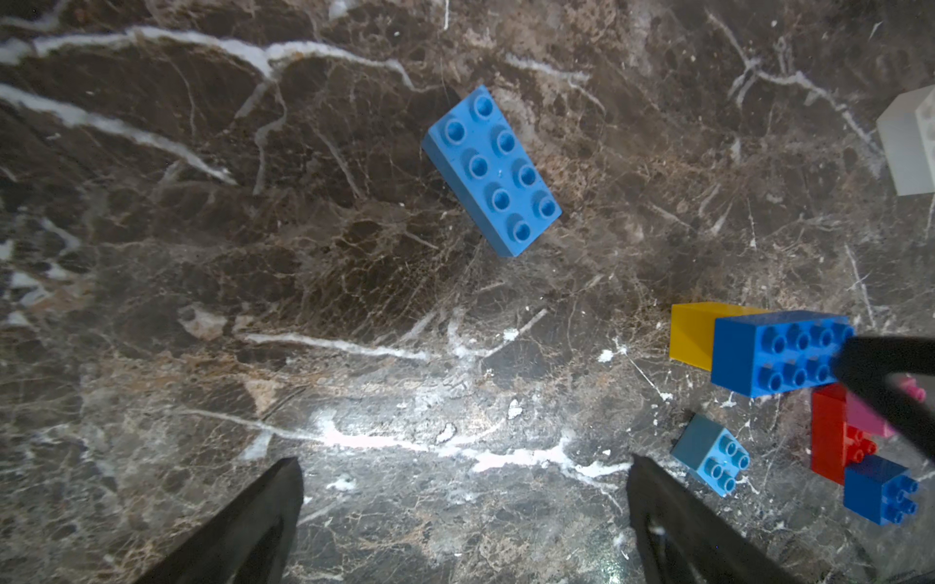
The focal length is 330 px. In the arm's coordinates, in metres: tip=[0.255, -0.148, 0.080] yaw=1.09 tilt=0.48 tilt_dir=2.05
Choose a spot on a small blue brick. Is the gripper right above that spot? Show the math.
Small blue brick: pixel (472, 147)
Going straight down, the gripper lands at: (422, 389)
Gap right in the image ≈ 0.019 m
Gap up in the image ≈ 0.105 m
Image right, in the arm's axes = (cos(yaw), sin(yaw)) = (cos(1.09), sin(1.09)) = (0.462, 0.887)
Image up, in the arm's axes = (-sin(yaw), cos(yaw)) = (-0.887, 0.462)
Move = gap right * image right + gap up * image up = 0.019 * (0.462, 0.887) + 0.105 * (-0.887, 0.462) = (-0.084, 0.065) m
New position = tip + move = (0.255, -0.148) + (-0.084, 0.065) = (0.171, -0.083) m
Length of the move = sqrt((-0.084)^2 + 0.065^2) = 0.106 m
Lined up (within 0.02 m)? 0.106 >= 0.02, so no
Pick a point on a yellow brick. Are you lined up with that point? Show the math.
Yellow brick: pixel (693, 317)
Going straight down, the gripper lands at: (422, 389)
Gap right in the image ≈ 0.156 m
Gap up in the image ≈ 0.028 m
Image right, in the arm's axes = (cos(yaw), sin(yaw)) = (cos(1.09), sin(1.09)) = (0.462, 0.887)
Image up, in the arm's axes = (-sin(yaw), cos(yaw)) = (-0.887, 0.462)
Move = gap right * image right + gap up * image up = 0.156 * (0.462, 0.887) + 0.028 * (-0.887, 0.462) = (0.047, 0.151) m
New position = tip + move = (0.255, -0.148) + (0.047, 0.151) = (0.302, 0.003) m
Length of the move = sqrt(0.047^2 + 0.151^2) = 0.158 m
Lined up (within 0.02 m)? 0.158 >= 0.02, so no
